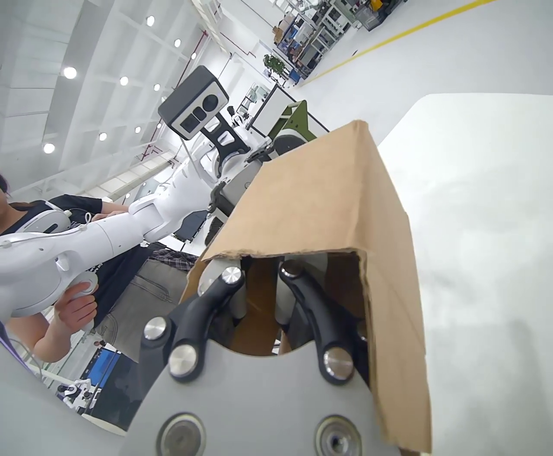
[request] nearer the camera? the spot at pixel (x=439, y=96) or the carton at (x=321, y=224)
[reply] the carton at (x=321, y=224)
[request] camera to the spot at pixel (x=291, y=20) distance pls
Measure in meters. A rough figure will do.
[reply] 3.1 meters
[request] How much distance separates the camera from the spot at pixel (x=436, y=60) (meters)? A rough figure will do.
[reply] 1.2 meters
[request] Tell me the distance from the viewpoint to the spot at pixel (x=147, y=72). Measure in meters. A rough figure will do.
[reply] 4.1 meters
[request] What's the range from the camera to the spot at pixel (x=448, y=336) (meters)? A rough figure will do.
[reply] 0.2 meters
